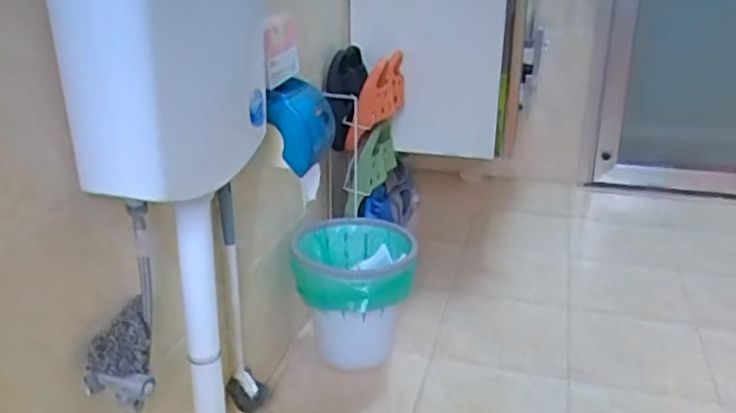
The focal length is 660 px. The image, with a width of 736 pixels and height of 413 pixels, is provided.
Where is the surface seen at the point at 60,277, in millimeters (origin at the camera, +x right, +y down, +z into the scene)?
(-351, 81, 753)

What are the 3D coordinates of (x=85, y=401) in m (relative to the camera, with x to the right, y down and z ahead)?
(-0.352, 0.243, 0.823)

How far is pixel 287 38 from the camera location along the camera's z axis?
3.800 feet

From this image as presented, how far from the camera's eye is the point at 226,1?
1114mm

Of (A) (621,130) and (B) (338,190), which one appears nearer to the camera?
(B) (338,190)

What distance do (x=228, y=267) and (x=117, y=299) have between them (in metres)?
0.276

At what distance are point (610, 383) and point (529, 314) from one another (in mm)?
289

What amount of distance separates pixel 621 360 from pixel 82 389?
116.1 centimetres

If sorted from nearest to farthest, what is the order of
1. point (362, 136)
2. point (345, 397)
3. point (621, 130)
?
point (345, 397), point (362, 136), point (621, 130)

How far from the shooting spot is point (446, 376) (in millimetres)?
1347

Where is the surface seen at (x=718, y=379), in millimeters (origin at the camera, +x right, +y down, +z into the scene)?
(769, 380, 1449)

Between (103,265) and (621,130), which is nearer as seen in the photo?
(103,265)

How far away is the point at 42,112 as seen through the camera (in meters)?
0.686

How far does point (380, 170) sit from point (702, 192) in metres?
1.340

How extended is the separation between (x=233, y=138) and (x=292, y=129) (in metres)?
0.331

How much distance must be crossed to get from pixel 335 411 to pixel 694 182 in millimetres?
1658

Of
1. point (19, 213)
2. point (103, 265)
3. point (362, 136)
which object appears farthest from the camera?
point (362, 136)

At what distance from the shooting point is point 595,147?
2.528 metres

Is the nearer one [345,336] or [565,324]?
[345,336]

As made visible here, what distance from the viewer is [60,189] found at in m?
0.724

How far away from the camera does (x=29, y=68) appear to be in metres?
0.660

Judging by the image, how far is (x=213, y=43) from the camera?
1.225 metres

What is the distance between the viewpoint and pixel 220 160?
145.6cm
